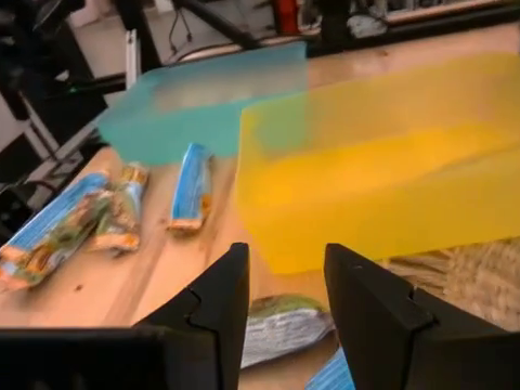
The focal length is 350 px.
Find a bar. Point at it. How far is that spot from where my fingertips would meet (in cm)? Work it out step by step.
Where the fingertips would meet: at (288, 256), depth ≈ 10.9 cm
Bar: at (278, 324), depth ≈ 20.9 cm
Forward = object depth - fingertip depth = 20.9 - 10.9 = 10.0 cm
Right of the fingertips ≈ 0.4 cm
Down from the fingertips ≈ 5.7 cm
Total distance = √(forward² + right² + down²) = √(10.0² + 0.4² + 5.7²) = 11.5 cm
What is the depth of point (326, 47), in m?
0.624
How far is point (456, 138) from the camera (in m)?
0.344
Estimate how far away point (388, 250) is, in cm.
24.2
